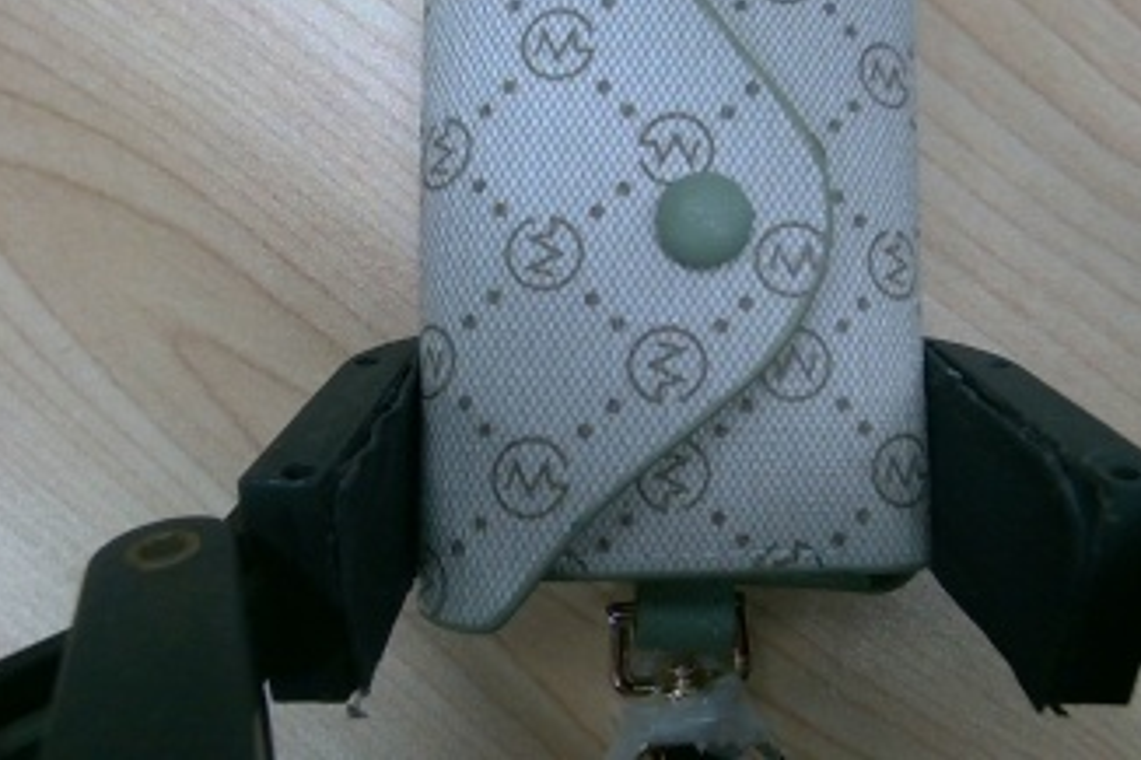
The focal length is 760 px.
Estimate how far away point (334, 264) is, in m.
0.108
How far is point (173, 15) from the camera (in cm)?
11.0
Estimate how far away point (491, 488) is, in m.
0.078
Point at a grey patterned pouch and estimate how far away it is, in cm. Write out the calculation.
Pixel: (673, 236)
Edge pixels: (425, 274), (915, 274)
Apparent size = 915 − 425 = 490 px
Real size ≈ 5.3 cm
Depth = focal length × real size / apparent size = 760 × 5.3 / 490 = 8.2 cm
